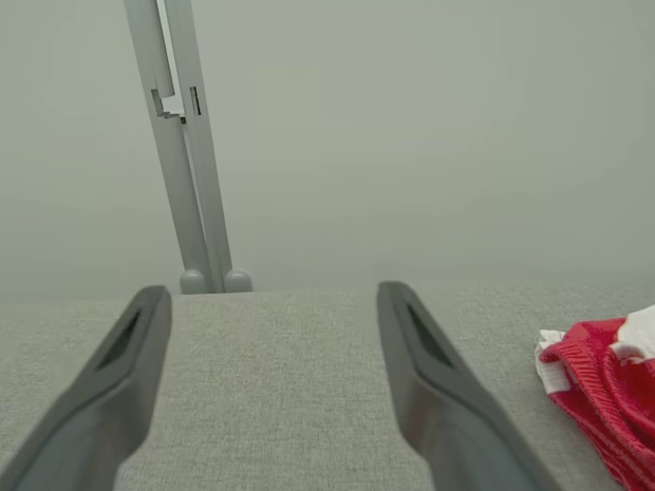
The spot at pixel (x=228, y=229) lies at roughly 730 mm from the camera.
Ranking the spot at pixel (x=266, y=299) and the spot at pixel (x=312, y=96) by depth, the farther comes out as the spot at pixel (x=312, y=96).
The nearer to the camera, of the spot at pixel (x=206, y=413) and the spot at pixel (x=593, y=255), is the spot at pixel (x=206, y=413).
